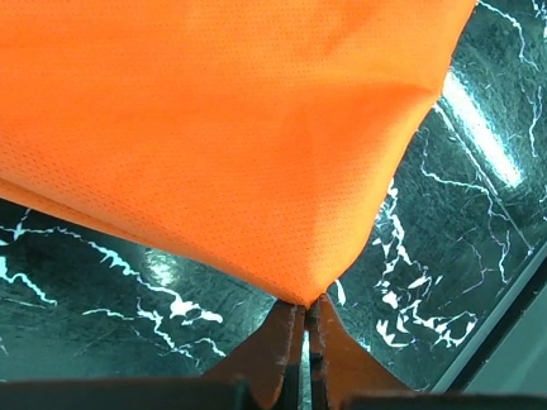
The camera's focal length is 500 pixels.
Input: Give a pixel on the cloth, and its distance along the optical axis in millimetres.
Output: column 200, row 98, 160 mm
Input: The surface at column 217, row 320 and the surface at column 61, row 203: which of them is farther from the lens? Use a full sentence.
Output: As for the surface at column 217, row 320 and the surface at column 61, row 203, the farther away is the surface at column 217, row 320.
